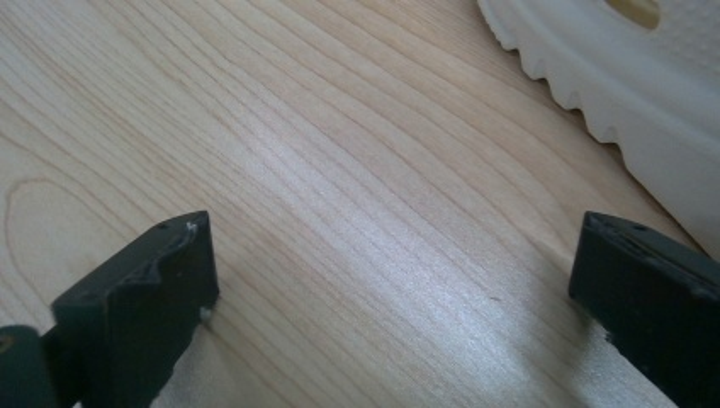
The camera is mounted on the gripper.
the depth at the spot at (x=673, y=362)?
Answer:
About 62mm
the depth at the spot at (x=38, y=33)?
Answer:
About 145mm
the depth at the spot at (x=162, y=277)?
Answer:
About 65mm
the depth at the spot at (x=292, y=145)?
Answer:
About 120mm
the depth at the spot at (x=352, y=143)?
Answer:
About 120mm
